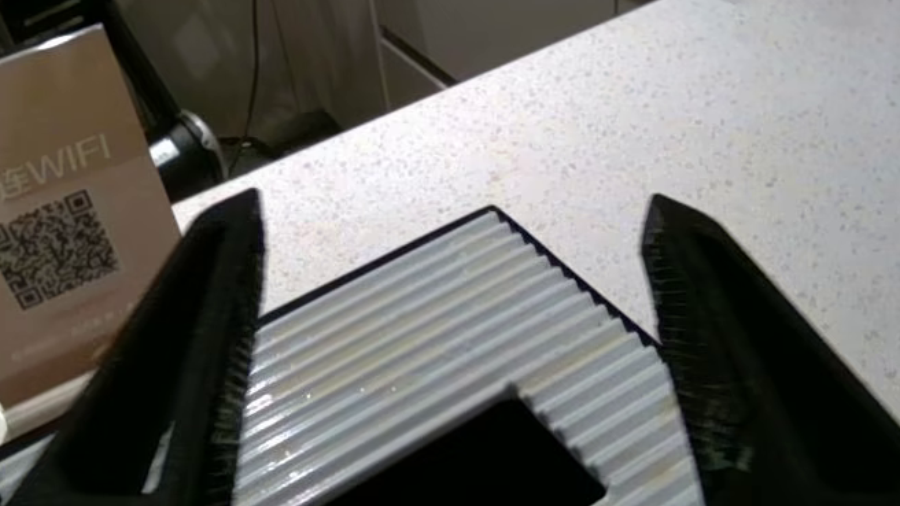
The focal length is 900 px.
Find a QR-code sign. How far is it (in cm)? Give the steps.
Position in the image: (52, 250)
Edge pixels: (0, 271), (102, 227)
Size in the image = sqrt((102 - 0)^2 + (271 - 227)^2) = 111 px
Real size: about 4.4 cm
Depth = focal length * real size / size in the image = 900 * 4.4 / 111 = 35.7 cm
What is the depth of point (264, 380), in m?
0.20
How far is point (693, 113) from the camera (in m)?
0.50
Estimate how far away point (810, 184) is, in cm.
44.3
